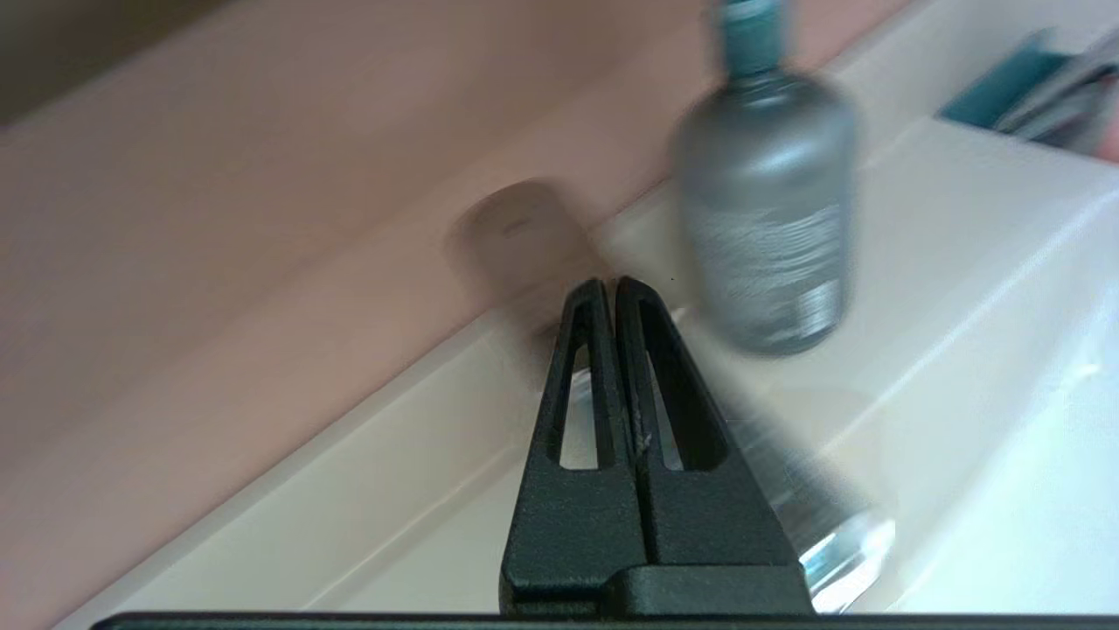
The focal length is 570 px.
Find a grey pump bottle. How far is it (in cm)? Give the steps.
Pixel: (763, 143)
Endpoints: (674, 173), (853, 180)
Span in pixels = √((853 − 674)² + (180 − 173)²) = 179 px
Real span ≈ 7.2 cm
Depth = focal length × real span ÷ span in pixels = 570 × 7.2 ÷ 179 = 22.9 cm
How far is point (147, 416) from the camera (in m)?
0.237
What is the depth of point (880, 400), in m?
0.278
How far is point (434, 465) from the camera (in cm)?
32.3
